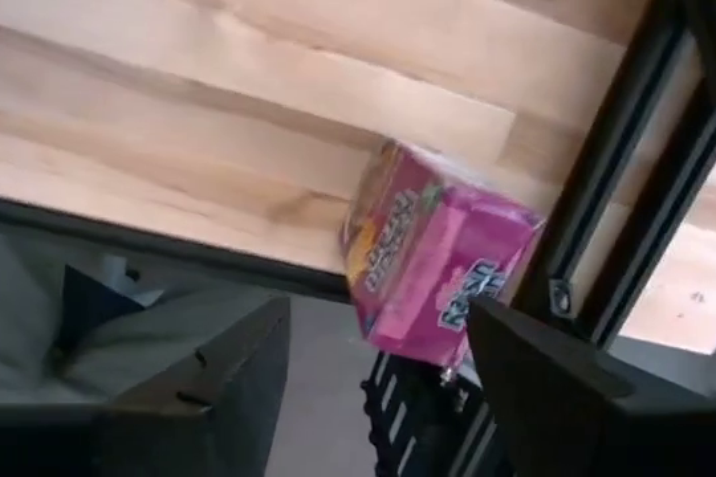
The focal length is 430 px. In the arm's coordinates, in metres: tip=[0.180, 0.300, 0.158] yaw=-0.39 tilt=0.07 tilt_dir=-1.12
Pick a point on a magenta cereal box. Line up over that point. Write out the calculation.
Magenta cereal box: pixel (436, 236)
Where the gripper would land: (344, 163)
Error right in the image ≈ 0.025 m
Error up in the image ≈ 0.003 m
Image right, in the arm's axes = (cos(yaw), sin(yaw)) = (cos(-0.39), sin(-0.39)) = (0.925, -0.380)
Image up, in the arm's axes = (-sin(yaw), cos(yaw)) = (0.380, 0.925)
Move = error right * image right + error up * image up = 0.025 * (0.925, -0.380) + 0.003 * (0.380, 0.925) = (0.024, -0.007) m
Target = tip + move = (0.180, 0.300) + (0.024, -0.007) = (0.204, 0.293) m
Length of the move = sqrt(0.024^2 + (-0.007)^2) = 0.025 m
Lined up before the move (within 0.02 m)? 0.025 >= 0.02, so no
